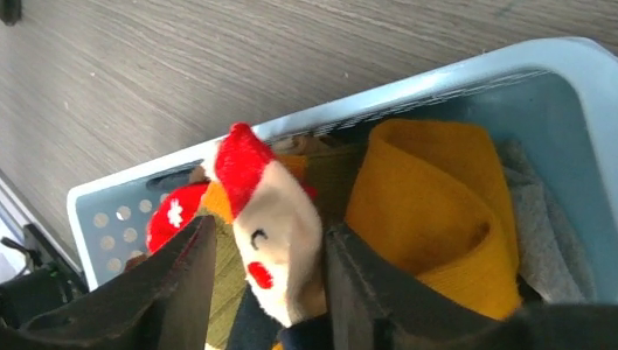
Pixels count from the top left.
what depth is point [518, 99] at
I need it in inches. ~7.6 in
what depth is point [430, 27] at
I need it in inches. ~8.4 in
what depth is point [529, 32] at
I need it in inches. ~7.4 in
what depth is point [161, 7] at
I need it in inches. ~12.9 in
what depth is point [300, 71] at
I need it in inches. ~10.4 in
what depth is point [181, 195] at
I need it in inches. ~8.7 in
